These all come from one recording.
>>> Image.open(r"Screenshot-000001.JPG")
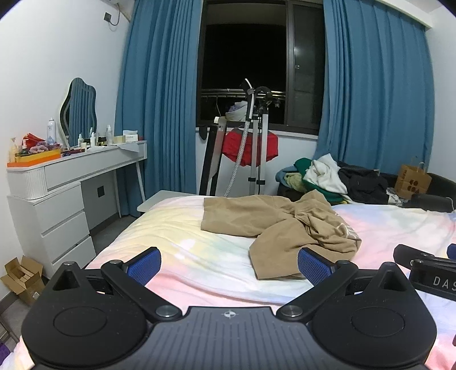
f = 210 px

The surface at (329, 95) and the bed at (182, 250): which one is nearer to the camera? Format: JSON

{"value": "bed at (182, 250)"}

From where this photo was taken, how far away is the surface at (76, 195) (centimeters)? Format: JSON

{"value_cm": 102}

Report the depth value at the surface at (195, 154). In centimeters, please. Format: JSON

{"value_cm": 204}

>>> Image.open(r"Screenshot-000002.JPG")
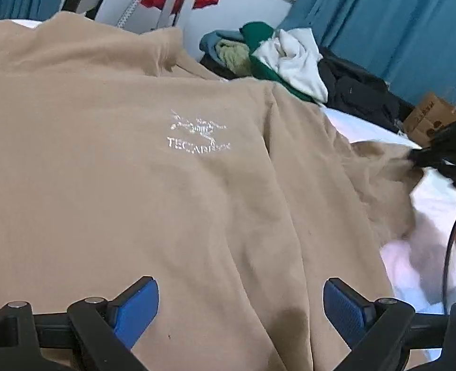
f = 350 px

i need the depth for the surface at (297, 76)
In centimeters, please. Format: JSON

{"value_cm": 113}

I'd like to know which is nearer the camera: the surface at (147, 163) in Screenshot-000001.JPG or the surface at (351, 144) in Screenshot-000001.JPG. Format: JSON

{"value": "surface at (351, 144) in Screenshot-000001.JPG"}

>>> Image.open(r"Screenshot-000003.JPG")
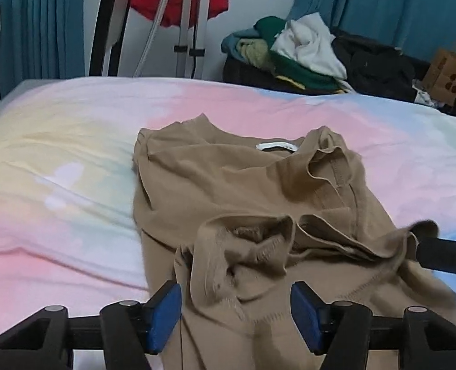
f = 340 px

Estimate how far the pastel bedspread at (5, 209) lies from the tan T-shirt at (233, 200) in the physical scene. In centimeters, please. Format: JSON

{"value_cm": 23}

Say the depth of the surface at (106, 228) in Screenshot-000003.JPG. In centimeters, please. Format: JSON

{"value_cm": 29}

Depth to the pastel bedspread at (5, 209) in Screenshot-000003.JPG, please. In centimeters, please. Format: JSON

{"value_cm": 28}

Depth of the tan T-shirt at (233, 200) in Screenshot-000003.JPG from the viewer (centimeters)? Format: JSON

{"value_cm": 31}

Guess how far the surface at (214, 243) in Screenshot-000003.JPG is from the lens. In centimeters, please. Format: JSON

{"value_cm": 23}

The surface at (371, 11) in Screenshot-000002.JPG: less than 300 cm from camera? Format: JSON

{"value": true}

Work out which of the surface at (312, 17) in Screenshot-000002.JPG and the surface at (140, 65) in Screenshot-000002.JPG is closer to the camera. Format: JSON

{"value": "surface at (140, 65) in Screenshot-000002.JPG"}

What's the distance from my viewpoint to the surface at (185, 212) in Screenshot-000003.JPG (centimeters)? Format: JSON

{"value_cm": 29}

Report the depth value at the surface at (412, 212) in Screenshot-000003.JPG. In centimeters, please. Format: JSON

{"value_cm": 38}

